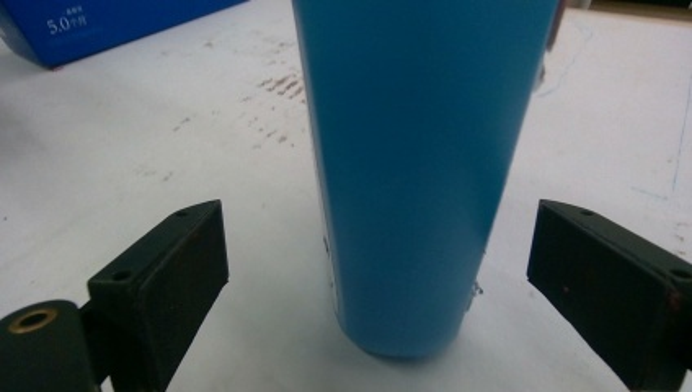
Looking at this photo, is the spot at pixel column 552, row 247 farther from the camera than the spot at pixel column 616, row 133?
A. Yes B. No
B.
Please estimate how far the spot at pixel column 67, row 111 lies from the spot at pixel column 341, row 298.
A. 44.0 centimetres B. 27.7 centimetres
B.
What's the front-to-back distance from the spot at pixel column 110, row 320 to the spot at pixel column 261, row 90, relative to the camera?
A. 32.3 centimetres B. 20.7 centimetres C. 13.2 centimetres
B.
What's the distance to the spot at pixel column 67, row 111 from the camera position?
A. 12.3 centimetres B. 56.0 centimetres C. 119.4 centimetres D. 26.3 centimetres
D.
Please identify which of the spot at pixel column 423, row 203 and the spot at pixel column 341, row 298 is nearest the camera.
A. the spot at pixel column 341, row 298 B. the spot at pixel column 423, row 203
B.
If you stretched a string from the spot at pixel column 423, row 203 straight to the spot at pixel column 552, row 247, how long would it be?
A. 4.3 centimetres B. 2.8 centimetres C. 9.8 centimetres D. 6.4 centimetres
A.
